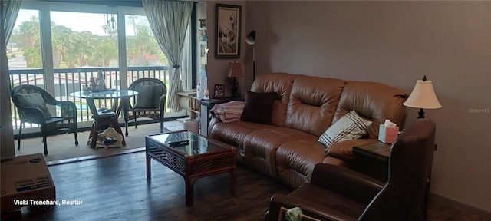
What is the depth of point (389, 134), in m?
2.881
